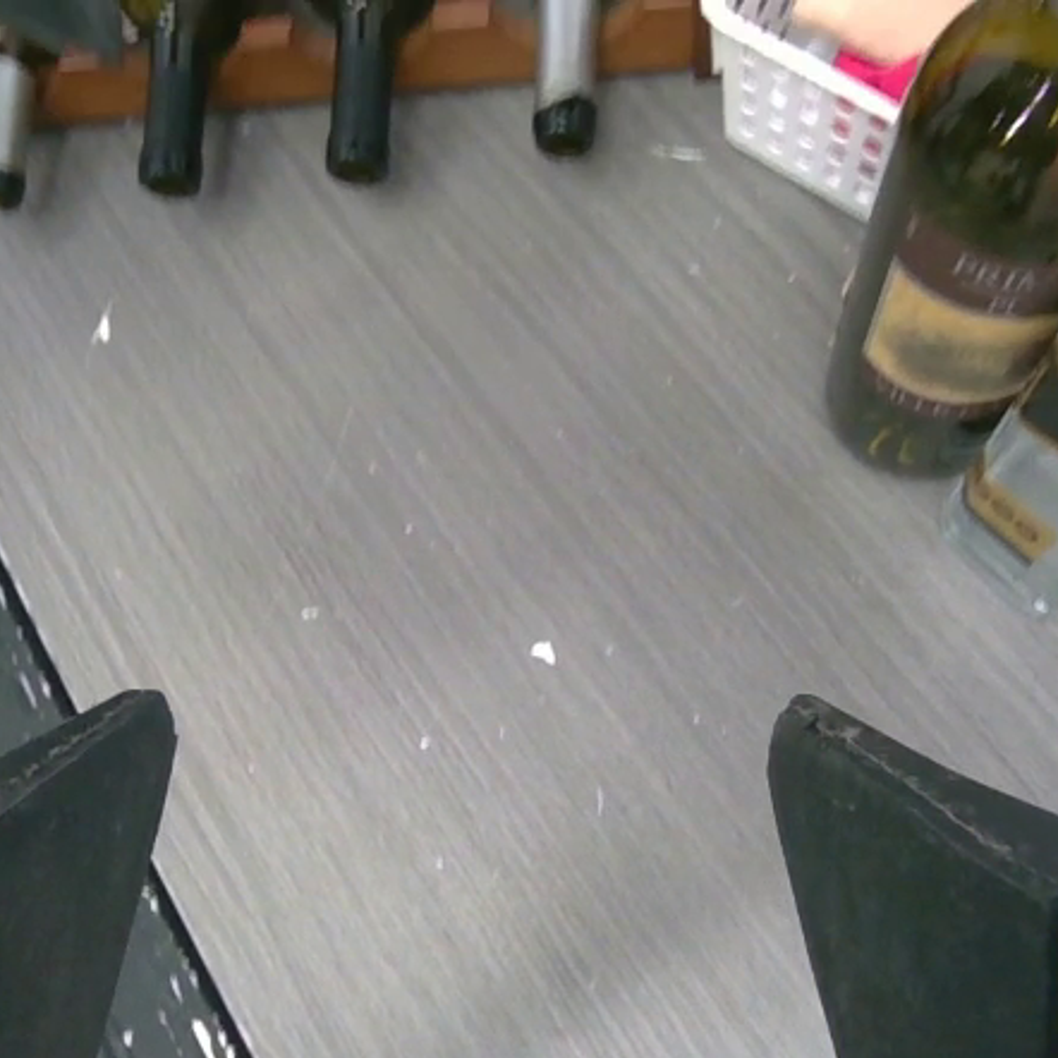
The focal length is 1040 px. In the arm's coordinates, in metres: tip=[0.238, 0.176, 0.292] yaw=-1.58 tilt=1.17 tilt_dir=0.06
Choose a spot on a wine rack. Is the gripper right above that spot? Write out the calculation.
Wine rack: pixel (470, 49)
Where the gripper would land: (594, 827)
Error right in the picture ≈ -0.042 m
Error up in the picture ≈ 0.351 m
Picture right, in the arm's axes = (cos(yaw), sin(yaw)) = (cos(-1.58), sin(-1.58)) = (-0.009, -1.000)
Picture up, in the arm's axes = (-sin(yaw), cos(yaw)) = (1.000, -0.009)
Move = error right * picture right + error up * picture up = -0.042 * (-0.009, -1.000) + 0.351 * (1.000, -0.009) = (0.351, 0.039) m
Goal = tip + move = (0.238, 0.176) + (0.351, 0.039) = (0.589, 0.215) m
Distance to move = sqrt(0.351^2 + 0.039^2) = 0.353 m
Lined up (within 0.02 m)? 0.353 >= 0.02, so no
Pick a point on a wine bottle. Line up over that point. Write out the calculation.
Wine bottle: pixel (556, 132)
Where the gripper would land: (594, 827)
Error right in the picture ≈ -0.003 m
Error up in the picture ≈ 0.292 m
Picture right, in the arm's axes = (cos(yaw), sin(yaw)) = (cos(-1.58), sin(-1.58)) = (-0.009, -1.000)
Picture up, in the arm's axes = (-sin(yaw), cos(yaw)) = (1.000, -0.009)
Move = error right * picture right + error up * picture up = -0.003 * (-0.009, -1.000) + 0.292 * (1.000, -0.009) = (0.292, 0.000) m
Goal = tip + move = (0.238, 0.176) + (0.292, 0.000) = (0.530, 0.176) m
Distance to move = sqrt(0.292^2 + 0.000^2) = 0.292 m
Lined up before moving (within 0.02 m)? 0.292 >= 0.02, so no
